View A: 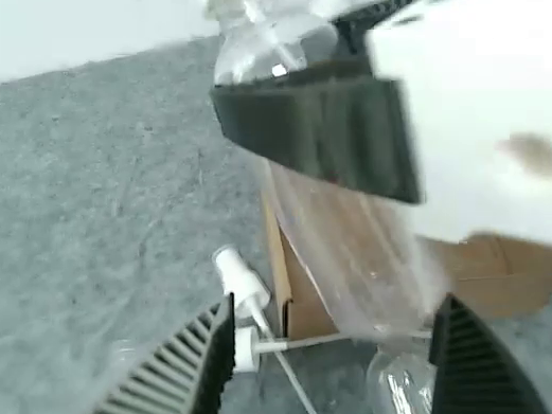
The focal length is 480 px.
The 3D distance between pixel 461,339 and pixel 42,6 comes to 503 mm.
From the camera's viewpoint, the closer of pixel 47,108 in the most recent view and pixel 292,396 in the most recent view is pixel 292,396 in the most recent view.
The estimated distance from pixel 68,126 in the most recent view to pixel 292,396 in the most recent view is 318 mm.
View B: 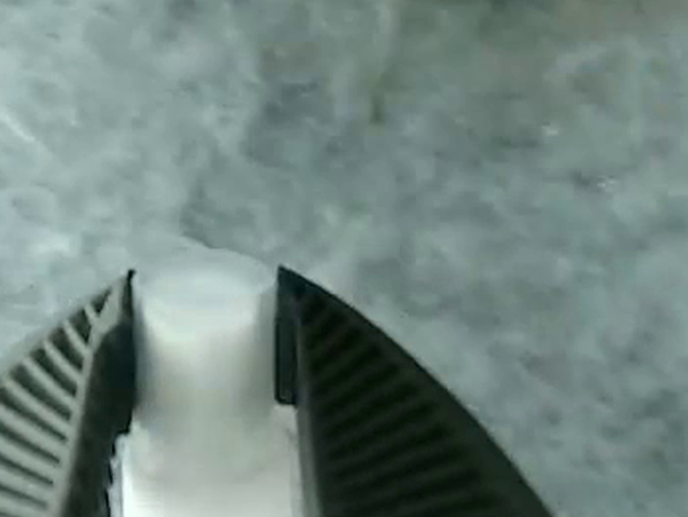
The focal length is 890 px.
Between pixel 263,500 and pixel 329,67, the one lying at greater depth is pixel 329,67.
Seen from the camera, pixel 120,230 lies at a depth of 195 mm.
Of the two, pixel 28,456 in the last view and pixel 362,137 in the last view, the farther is pixel 362,137 in the last view.
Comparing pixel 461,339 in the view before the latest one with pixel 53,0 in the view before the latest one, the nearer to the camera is pixel 461,339 in the view before the latest one.
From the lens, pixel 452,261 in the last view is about 200 mm away.
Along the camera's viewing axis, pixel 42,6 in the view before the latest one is 471 mm out.
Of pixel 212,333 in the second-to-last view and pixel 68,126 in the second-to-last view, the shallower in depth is pixel 212,333 in the second-to-last view.
